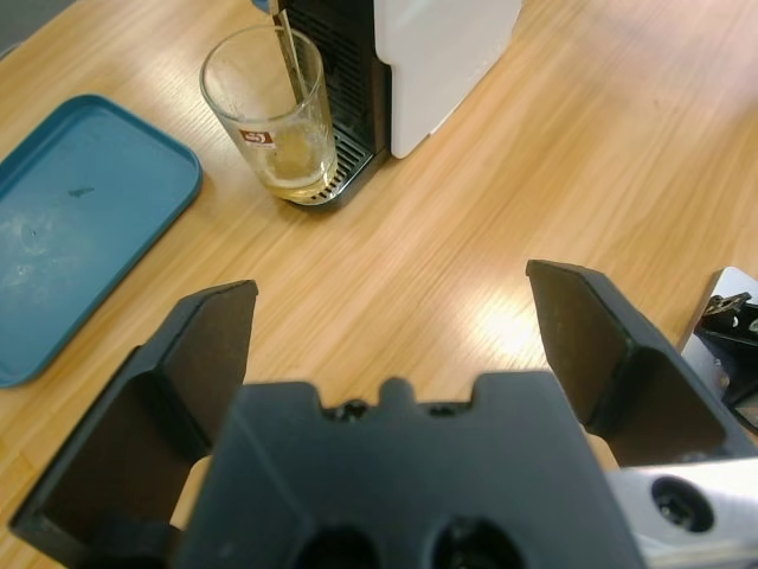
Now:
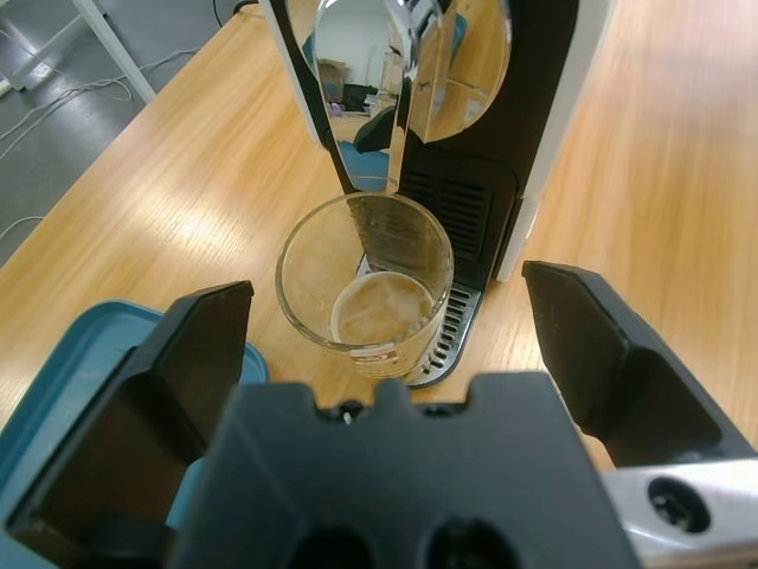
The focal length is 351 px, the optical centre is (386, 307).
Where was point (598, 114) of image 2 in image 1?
[531, 54]
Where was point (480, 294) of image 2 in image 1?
[371, 157]
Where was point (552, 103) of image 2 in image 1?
out of view
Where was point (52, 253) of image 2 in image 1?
[55, 51]
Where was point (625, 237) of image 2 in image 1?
[502, 153]
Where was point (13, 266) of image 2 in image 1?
[23, 55]
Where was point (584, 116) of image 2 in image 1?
[519, 53]
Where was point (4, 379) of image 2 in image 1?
out of view
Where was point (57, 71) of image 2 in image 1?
out of view
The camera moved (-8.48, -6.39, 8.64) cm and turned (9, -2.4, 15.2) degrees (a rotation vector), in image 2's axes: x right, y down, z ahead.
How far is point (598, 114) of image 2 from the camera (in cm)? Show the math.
Match in image 1: (531, 54)
Lens distortion: small
Without the rotation = (531, 54) rotated by (-9, 2.4, -15.2) degrees = (474, 99)
Disparity in x = 474 - 598 = -124 px
Pixels from centre = 474 - 386 = 88 px
Depth = (focal length * move right - pixels from centre * move ahead) / disparity = (351 * (-8.48) - 88 * 8.64) / (-124) = (-2976.48 - 760.32) / (-124) = -3736.8 / (-124) = 30.1 cm
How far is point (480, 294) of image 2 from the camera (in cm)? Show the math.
Match in image 1: (371, 157)
Lens distortion: small
Without the rotation = (371, 157) rotated by (-9, 2.4, -15.2) degrees = (356, 225)
Disparity in x = 356 - 480 = -124 px
Pixels from centre = 356 - 386 = -30 px
Depth = (focal length * move right - pixels from centre * move ahead) / disparity = (351 * (-8.48) - (-30) * 8.64) / (-124) = (-2976.48 - (-259.2)) / (-124) = -2717.28 / (-124) = 21.9 cm
